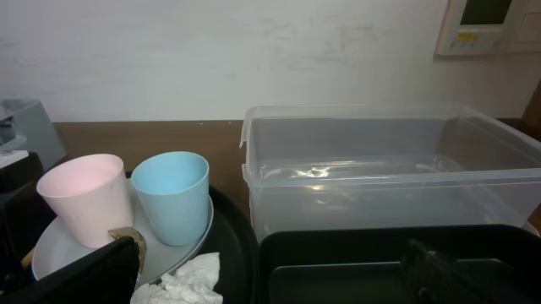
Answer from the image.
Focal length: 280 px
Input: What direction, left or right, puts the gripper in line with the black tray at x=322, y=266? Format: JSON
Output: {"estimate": "right"}
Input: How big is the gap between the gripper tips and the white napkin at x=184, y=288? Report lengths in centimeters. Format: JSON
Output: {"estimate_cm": 17.3}
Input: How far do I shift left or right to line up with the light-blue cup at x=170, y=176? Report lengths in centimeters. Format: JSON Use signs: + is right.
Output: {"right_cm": -11.5}
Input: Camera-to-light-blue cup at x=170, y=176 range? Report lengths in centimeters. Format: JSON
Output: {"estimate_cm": 31.9}
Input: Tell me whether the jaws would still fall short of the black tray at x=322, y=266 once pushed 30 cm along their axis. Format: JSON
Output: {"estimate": false}
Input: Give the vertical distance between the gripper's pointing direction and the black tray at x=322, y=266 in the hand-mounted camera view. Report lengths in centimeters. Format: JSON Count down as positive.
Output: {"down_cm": 15.8}
